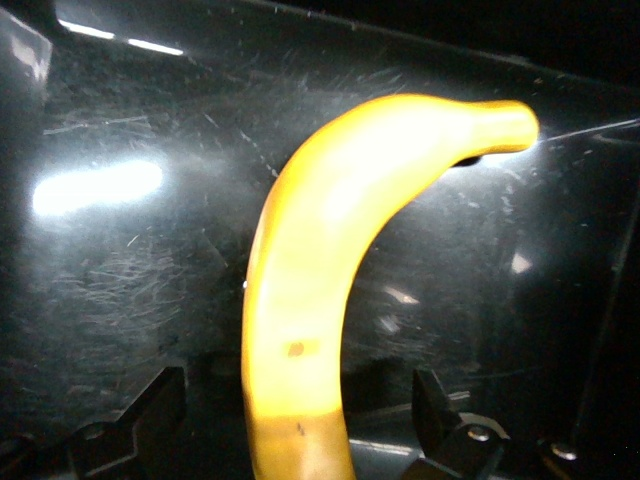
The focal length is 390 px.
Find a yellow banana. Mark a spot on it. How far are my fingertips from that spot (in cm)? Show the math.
Where the fingertips would meet: at (298, 390), depth ≈ 16.4 cm
Yellow banana: at (370, 160), depth ≈ 11.6 cm
Forward = object depth - fingertip depth = 11.6 - 16.4 = -4.8 cm
Right of the fingertips ≈ 2.4 cm
Down from the fingertips ≈ -8.7 cm
Distance = sqrt(forward^2 + right^2 + down^2) = sqrt((-4.8)^2 + 2.4^2 + (-8.7)^2) = 10.2 cm
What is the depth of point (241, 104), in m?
0.148
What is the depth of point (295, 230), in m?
0.115
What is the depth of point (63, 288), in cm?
15.2
